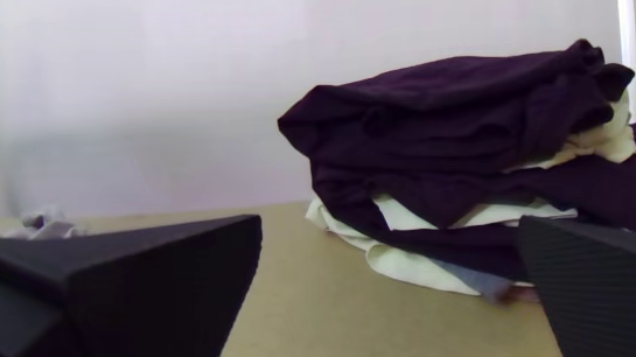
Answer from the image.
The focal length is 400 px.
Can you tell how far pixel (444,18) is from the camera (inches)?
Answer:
~22.4 inches.
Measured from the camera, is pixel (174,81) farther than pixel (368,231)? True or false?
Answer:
True.
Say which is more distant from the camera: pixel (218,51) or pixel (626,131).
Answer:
Pixel (218,51).
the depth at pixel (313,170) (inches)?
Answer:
~16.4 inches.
